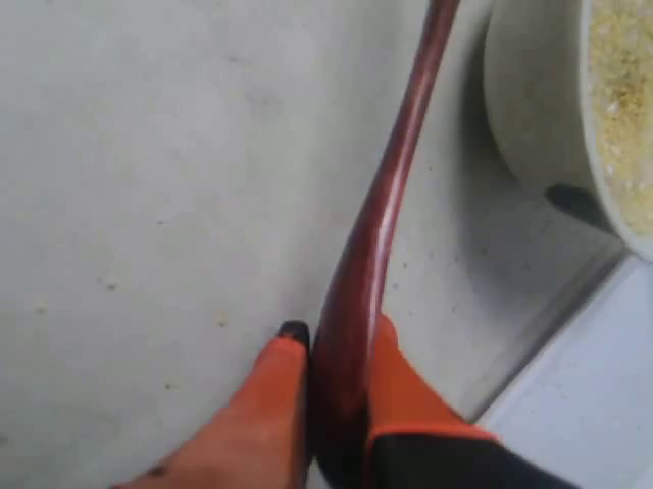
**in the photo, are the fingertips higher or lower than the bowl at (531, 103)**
Lower

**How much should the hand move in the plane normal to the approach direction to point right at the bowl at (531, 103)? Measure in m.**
Right 0.055 meters, then up 0.056 meters

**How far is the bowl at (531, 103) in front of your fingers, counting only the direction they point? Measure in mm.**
38 millimeters

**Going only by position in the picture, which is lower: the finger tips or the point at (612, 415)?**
The point at (612, 415)

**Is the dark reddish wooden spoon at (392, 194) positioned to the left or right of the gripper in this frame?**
Right

